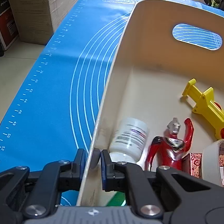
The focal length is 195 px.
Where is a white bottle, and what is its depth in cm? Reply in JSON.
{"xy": [130, 137], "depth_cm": 20.1}
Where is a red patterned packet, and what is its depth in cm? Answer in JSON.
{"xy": [196, 164], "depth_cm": 18.0}
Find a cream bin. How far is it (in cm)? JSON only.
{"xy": [185, 14], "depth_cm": 22.3}
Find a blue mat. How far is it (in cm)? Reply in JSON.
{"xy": [52, 82], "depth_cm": 29.0}
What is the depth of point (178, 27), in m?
0.374
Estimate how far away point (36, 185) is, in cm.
7.5
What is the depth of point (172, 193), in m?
0.067
